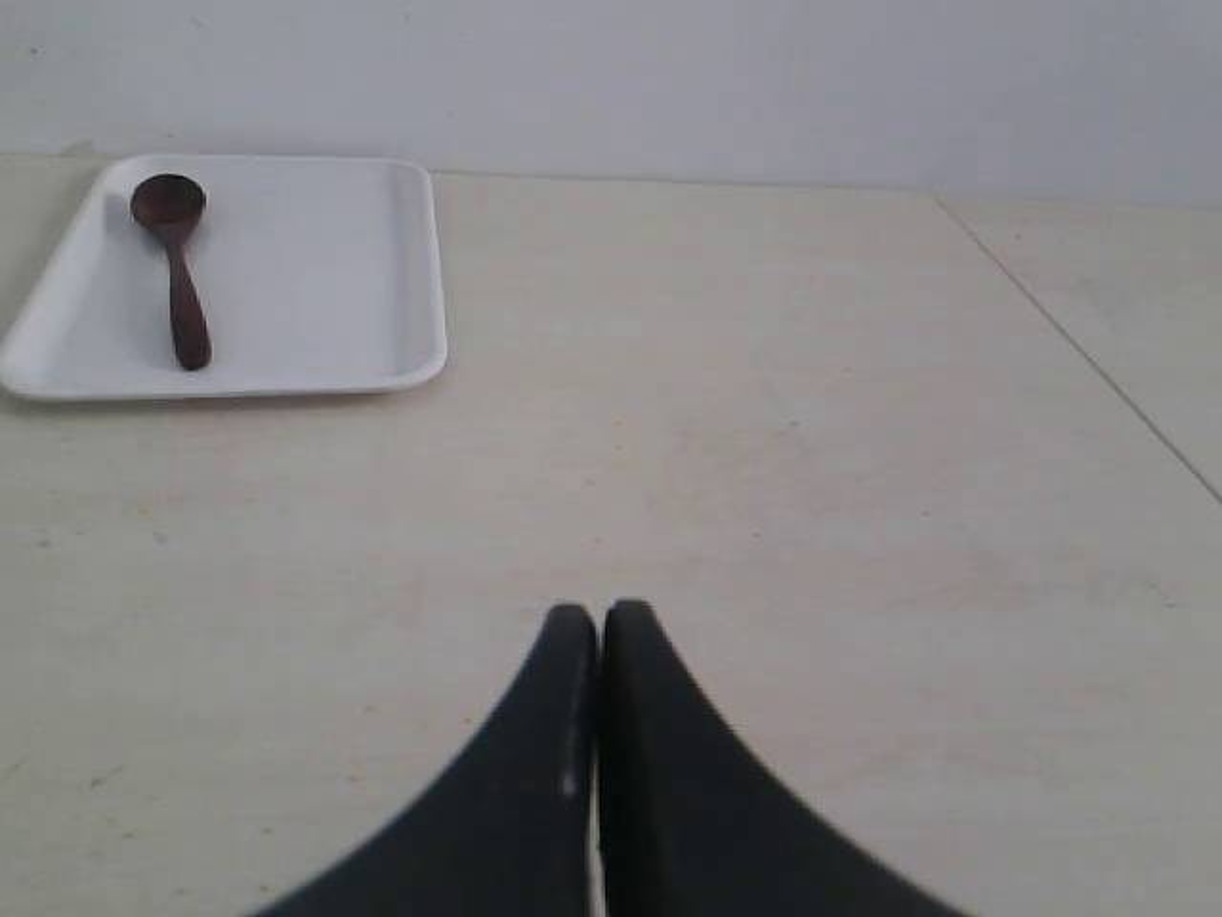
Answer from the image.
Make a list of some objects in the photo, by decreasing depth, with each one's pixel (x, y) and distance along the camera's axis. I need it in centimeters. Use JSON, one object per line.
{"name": "dark brown wooden spoon", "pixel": [168, 207], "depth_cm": 53.9}
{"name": "white plastic tray", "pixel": [314, 276], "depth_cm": 52.0}

